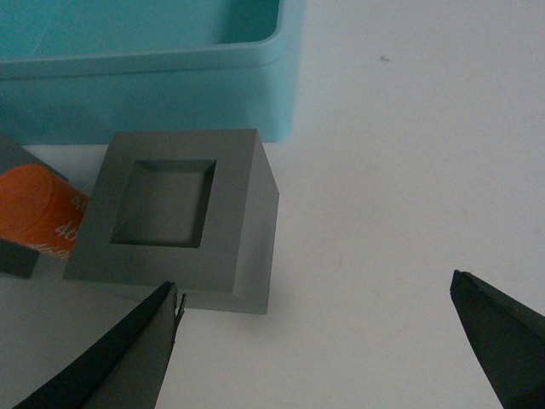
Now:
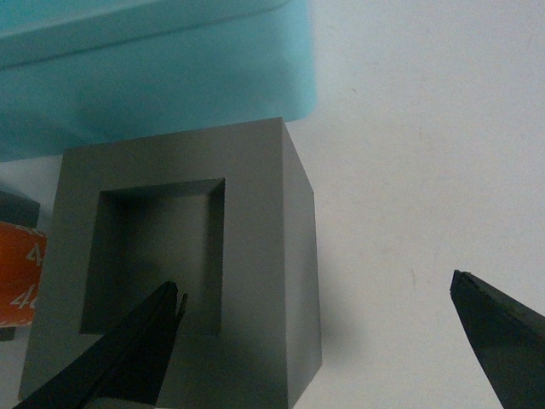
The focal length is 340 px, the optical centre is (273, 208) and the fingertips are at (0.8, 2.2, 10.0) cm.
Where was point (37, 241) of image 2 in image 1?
[77, 193]
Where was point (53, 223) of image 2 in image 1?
[99, 176]
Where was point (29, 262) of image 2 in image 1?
[71, 204]
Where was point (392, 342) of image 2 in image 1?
[317, 305]
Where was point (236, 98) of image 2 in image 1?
[233, 118]
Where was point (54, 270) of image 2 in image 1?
[96, 204]
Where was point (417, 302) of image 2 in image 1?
[341, 278]
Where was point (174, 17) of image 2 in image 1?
[192, 62]
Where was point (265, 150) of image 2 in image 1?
[242, 147]
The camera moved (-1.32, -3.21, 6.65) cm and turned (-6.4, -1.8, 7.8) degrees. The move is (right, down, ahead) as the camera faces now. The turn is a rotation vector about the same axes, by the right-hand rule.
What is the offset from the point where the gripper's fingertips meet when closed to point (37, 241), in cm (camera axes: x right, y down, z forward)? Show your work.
Match in image 1: (77, 193)
Lens distortion: small
With the camera's turn undone = (77, 193) rotated by (6.4, 1.8, -7.8) degrees = (87, 181)
Disparity in y = 181 - 241 = -60 px
Pixels from centre = 181 - 208 = -27 px
Depth = (focal length · move down - pixels from centre · move ahead) / disparity = (340 · (-3.21) - (-27) · 6.65) / (-60) = (-1091.4 - (-179.55)) / (-60) = -911.85 / (-60) = 15.2 cm
Right of the camera ≈ -10.7 cm
Down from the camera ≈ 1.5 cm
From the fingertips = (right, down, depth) - fingertips = (-10.7, 1.5, 15.2) - (0.8, 2.2, 10.0) = (-11.5, -0.7, 5.2) cm
If I closed now, would that point be between the fingertips? no
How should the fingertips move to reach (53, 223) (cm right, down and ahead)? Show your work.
Match in image 1: (99, 176)
Lens distortion: small
With the camera's turn undone = (99, 176) rotated by (6.4, 1.8, -7.8) degrees = (105, 161)
Disparity in y = 161 - 223 = -62 px
Pixels from centre = 161 - 208 = -47 px
Depth = (focal length · move down - pixels from centre · move ahead) / disparity = (340 · (-3.21) - (-47) · 6.65) / (-62) = (-1091.4 - (-312.55)) / (-62) = -778.85 / (-62) = 12.6 cm
Right of the camera = (x - centre x) · depth / focal length = (53 - 273) · 12.6 / 340 = -8.2 cm
Down from the camera = (y - centre y) · depth / focal length = (223 - 208) · 12.6 / 340 = 0.6 cm
From the fingertips = (right, down, depth) - fingertips = (-8.2, 0.6, 12.6) - (0.8, 2.2, 10.0) = (-9.0, -1.6, 2.6) cm
If I closed now, would that point be between the fingertips? no
